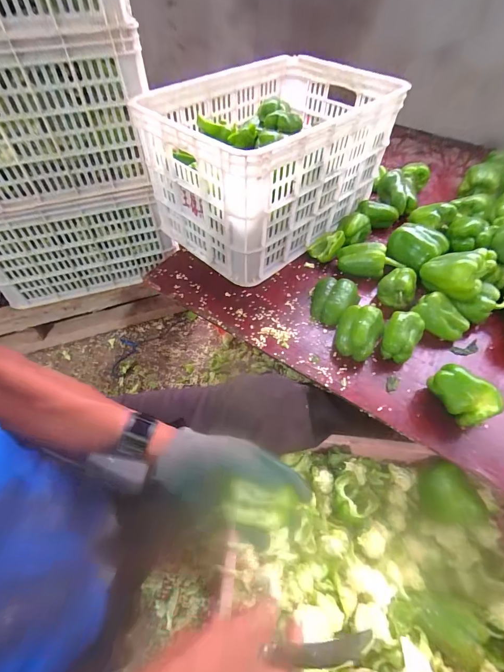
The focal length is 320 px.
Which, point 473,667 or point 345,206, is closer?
point 473,667

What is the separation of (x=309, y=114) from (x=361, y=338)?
0.677 meters

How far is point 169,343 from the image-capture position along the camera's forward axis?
1054 millimetres

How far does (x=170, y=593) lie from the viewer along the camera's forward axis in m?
0.684

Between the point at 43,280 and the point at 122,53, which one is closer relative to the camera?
the point at 122,53

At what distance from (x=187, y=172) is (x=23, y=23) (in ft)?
1.104

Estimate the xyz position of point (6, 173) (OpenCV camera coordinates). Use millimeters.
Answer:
(-512, -339, 660)

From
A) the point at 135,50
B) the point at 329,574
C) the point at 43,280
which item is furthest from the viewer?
the point at 43,280

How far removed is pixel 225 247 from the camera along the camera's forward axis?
2.218 ft

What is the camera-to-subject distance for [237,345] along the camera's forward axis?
3.428 ft

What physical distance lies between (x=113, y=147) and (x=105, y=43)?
17.3 centimetres

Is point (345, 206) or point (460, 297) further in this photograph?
point (345, 206)

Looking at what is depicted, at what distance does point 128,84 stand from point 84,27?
102 mm

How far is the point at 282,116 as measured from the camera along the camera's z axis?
62.3 cm

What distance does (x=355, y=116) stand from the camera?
0.589 m

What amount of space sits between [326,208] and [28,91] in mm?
623

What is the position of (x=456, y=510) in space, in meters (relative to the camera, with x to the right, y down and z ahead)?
(0.348, 0.297, 0.557)

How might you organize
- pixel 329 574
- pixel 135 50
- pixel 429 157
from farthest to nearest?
pixel 429 157, pixel 135 50, pixel 329 574

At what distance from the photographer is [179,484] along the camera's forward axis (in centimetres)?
40.3

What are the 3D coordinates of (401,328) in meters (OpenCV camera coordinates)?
(0.267, -0.014, 0.578)

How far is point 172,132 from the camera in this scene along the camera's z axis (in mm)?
560

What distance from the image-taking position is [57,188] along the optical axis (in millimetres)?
720

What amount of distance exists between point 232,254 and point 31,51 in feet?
1.583
